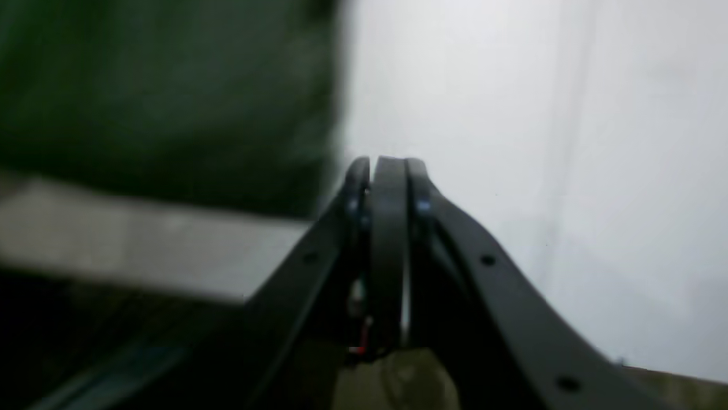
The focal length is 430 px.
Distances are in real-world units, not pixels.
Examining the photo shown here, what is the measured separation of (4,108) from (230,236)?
116 millimetres

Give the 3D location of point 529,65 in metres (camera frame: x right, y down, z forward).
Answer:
(0.062, -0.052, 0.161)

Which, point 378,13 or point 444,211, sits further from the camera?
point 378,13

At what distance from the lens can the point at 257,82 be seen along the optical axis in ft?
0.60

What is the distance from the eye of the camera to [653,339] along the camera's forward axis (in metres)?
0.17

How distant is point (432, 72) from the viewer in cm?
16.8

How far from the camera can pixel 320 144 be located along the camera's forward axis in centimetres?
18.3

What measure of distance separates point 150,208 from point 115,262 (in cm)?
3.6

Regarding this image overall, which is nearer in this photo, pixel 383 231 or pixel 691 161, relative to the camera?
pixel 383 231

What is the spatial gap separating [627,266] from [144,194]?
0.697 ft

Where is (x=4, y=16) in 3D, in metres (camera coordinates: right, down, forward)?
(-0.151, -0.079, 0.196)

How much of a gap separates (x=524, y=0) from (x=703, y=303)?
142 mm

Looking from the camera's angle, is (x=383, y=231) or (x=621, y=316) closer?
(x=383, y=231)

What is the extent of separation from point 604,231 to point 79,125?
0.755 ft

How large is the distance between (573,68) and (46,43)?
0.22m

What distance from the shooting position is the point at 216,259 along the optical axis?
0.21 metres

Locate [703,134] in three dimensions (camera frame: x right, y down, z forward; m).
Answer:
(0.128, -0.027, 0.154)

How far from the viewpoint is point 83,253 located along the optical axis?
0.22 meters

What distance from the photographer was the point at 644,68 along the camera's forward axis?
0.503 ft

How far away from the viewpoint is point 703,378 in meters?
0.17

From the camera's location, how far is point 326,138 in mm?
182
